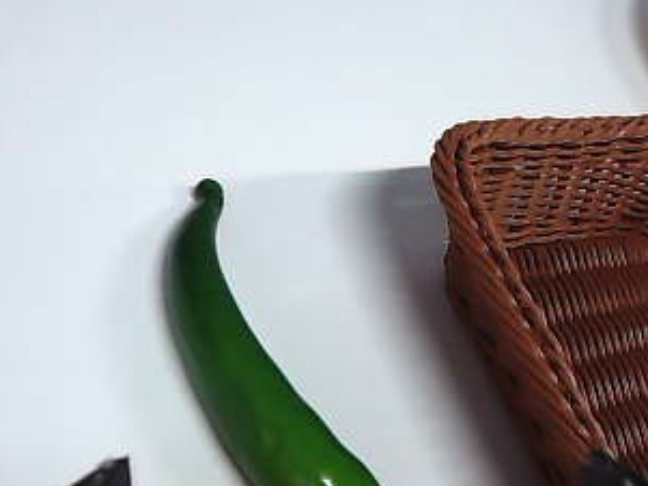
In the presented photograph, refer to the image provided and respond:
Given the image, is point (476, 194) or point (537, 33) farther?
point (537, 33)

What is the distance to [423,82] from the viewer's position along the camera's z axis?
0.521 m

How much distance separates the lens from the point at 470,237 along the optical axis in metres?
0.366

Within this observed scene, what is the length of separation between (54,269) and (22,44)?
0.373 feet

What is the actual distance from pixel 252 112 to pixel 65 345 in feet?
0.508

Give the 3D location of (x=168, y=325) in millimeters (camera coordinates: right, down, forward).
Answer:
(-58, 31, 370)

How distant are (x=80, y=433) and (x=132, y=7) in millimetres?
218

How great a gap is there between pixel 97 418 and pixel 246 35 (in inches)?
8.79

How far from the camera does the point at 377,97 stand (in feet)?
1.632

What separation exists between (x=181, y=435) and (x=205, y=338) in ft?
0.117

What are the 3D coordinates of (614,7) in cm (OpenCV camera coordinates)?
(19.4, -15.7, 65.8)

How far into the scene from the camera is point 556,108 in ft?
1.839

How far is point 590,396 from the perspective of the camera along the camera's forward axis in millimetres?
405

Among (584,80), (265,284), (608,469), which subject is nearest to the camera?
(608,469)

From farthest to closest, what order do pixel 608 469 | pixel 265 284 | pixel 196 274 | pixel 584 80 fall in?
pixel 584 80, pixel 265 284, pixel 196 274, pixel 608 469

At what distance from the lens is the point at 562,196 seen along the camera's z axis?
1.447 feet

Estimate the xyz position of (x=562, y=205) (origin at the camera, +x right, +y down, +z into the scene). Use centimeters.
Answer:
(10.9, -1.7, 44.6)

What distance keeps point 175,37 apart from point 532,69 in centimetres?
22.1

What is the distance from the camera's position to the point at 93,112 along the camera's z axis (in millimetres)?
416

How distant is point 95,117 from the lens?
41.5 cm

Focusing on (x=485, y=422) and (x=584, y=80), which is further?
(x=584, y=80)

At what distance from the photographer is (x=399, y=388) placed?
39.3 cm

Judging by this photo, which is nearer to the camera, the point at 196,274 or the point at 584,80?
the point at 196,274
